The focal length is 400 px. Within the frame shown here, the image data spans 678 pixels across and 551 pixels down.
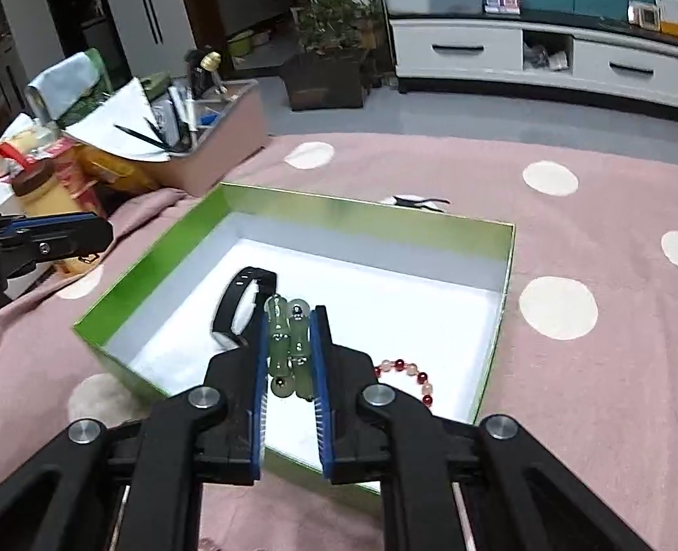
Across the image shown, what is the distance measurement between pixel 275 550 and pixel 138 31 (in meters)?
3.22

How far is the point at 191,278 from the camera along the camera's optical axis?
366 mm

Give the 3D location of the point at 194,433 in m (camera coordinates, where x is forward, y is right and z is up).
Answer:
(0.068, -0.026, -0.031)

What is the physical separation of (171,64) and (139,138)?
261.4cm

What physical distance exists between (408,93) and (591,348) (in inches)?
69.88

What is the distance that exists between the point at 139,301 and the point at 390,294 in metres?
0.21

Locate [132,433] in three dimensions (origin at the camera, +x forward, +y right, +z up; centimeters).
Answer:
(7.0, -4.1, -3.4)

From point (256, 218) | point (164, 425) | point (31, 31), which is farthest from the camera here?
point (31, 31)

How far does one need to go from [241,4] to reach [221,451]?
3551 mm

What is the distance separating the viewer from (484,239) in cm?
29.2

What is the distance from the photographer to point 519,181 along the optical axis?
1.418 feet

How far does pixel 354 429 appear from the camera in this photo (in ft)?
0.25

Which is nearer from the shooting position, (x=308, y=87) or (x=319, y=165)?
(x=319, y=165)

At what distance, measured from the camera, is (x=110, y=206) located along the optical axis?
544 millimetres

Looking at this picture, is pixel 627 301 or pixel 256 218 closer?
pixel 627 301

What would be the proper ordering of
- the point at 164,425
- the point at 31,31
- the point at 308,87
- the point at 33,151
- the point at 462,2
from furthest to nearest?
1. the point at 31,31
2. the point at 308,87
3. the point at 462,2
4. the point at 33,151
5. the point at 164,425

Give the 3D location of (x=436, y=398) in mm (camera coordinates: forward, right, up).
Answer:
(267, 69, -87)

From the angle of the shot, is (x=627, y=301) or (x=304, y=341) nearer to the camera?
(x=304, y=341)

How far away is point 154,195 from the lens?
1.577 feet

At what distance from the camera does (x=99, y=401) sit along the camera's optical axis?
0.947ft

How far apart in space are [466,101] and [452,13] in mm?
409

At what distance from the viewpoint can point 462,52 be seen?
1.51 m

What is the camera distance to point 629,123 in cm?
133.8
